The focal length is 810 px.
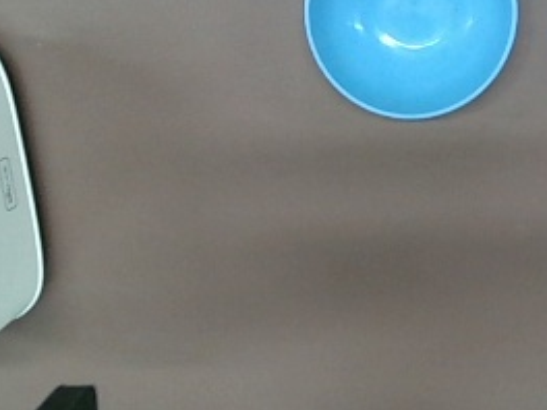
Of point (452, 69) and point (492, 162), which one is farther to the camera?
point (492, 162)

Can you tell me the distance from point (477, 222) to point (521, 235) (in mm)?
33

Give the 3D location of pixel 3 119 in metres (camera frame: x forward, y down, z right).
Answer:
(0.598, -0.063, -0.189)

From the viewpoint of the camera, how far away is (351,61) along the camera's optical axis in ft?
1.734

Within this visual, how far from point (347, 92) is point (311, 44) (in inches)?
1.51

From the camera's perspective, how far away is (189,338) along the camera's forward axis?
65.6 centimetres

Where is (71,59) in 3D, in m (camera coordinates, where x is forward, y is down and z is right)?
(0.603, -0.108, -0.146)

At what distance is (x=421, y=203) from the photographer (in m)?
0.580

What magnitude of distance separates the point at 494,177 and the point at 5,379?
42.7cm

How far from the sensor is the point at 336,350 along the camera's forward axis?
0.632 metres

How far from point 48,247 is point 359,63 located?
0.289 metres

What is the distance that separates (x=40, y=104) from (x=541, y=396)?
435mm

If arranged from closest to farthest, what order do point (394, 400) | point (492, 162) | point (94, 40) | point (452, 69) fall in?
point (452, 69) → point (492, 162) → point (94, 40) → point (394, 400)

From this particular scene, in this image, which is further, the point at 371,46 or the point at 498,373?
the point at 498,373

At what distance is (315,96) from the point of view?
1.875ft

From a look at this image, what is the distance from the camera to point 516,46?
52.8 cm

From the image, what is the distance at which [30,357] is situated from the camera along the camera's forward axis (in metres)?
0.693

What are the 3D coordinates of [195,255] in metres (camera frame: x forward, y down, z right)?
(0.632, 0.037, -0.057)

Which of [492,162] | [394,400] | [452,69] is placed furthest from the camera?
[394,400]

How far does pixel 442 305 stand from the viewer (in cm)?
60.1

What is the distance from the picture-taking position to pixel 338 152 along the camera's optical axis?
581 mm

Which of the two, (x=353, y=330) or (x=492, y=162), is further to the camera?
(x=353, y=330)

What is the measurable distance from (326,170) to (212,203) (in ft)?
0.297
